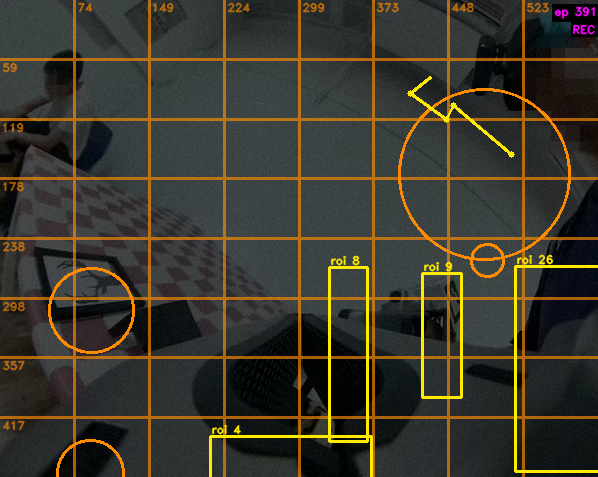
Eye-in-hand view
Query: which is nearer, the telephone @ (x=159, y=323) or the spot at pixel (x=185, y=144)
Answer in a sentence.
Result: Of the telephone @ (x=159, y=323) and the spot at pixel (x=185, y=144), nearest the camera position is the telephone @ (x=159, y=323).
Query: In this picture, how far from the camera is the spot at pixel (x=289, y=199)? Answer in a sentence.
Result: The spot at pixel (x=289, y=199) appears at a camera distance of 1.119 m.
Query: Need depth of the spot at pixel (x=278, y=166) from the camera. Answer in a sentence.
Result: From the look of it, the spot at pixel (x=278, y=166) is 1.153 m from the camera.
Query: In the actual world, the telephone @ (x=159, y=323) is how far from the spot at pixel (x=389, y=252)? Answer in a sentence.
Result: In the real scene, the telephone @ (x=159, y=323) and the spot at pixel (x=389, y=252) are separated by 1.086 m, point to point.
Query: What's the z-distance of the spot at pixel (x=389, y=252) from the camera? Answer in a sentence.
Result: The photo places the spot at pixel (x=389, y=252) at a depth of 1.029 m.
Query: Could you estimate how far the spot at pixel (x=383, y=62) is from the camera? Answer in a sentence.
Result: The estimated depth of the spot at pixel (x=383, y=62) from the camera is 1.215 m.
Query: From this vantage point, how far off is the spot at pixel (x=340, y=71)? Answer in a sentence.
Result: The spot at pixel (x=340, y=71) sits 1.157 m from the camera.
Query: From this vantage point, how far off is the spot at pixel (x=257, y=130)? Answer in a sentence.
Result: The range from the camera to the spot at pixel (x=257, y=130) is 1.205 m.
